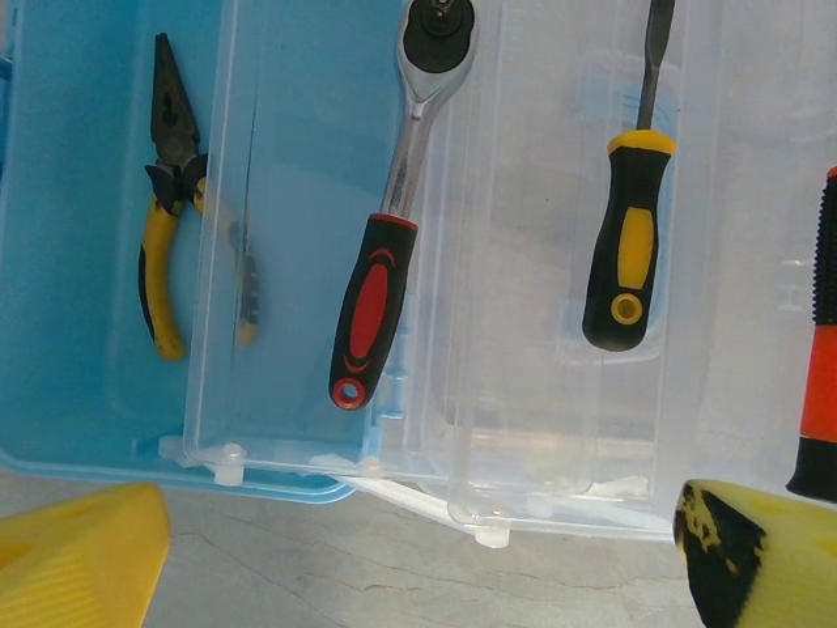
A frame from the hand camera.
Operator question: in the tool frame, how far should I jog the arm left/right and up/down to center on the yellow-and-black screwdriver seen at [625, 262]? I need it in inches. 2.2 in to the right, then 0.9 in up
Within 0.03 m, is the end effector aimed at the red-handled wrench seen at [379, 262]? yes
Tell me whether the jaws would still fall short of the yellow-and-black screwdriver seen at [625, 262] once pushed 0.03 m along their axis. yes
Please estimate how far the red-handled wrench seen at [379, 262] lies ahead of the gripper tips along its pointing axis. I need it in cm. approx. 9.2 cm
